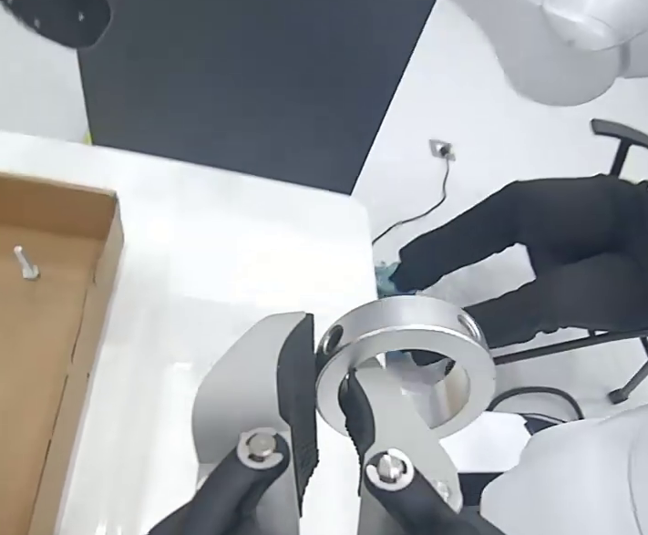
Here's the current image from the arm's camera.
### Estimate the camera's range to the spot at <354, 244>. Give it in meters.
around 0.573 m

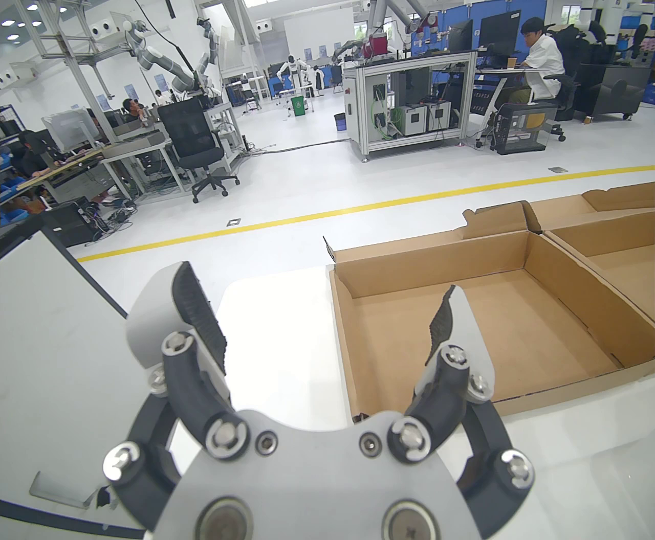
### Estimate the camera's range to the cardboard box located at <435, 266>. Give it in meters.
around 0.388 m

